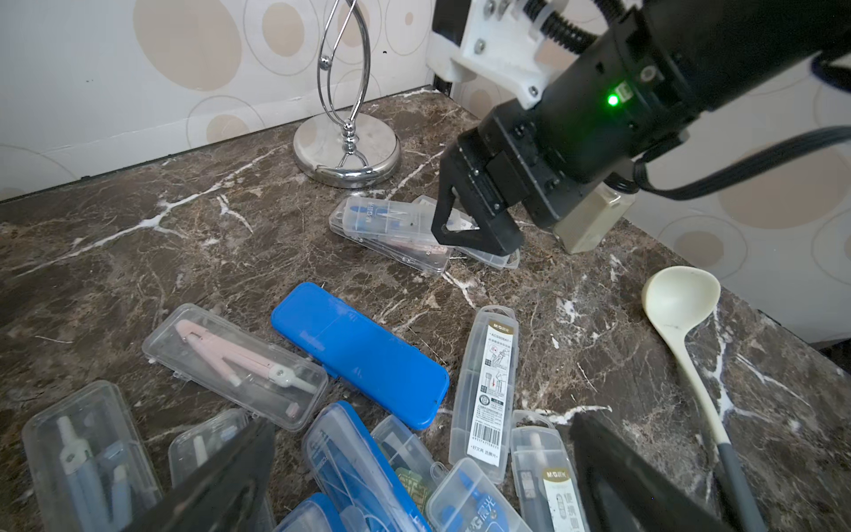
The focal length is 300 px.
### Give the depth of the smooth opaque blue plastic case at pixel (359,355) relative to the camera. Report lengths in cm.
Depth: 24.3 cm.

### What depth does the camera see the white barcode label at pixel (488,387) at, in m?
It's 0.243 m away.

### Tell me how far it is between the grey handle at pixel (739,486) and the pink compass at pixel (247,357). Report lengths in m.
They're about 0.399 m apart.

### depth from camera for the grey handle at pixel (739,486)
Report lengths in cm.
I'd estimate 23.4 cm.

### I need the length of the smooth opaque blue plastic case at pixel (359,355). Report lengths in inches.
I'd say 6.2 in.

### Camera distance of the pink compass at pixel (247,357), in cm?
About 23.3 cm from the camera.

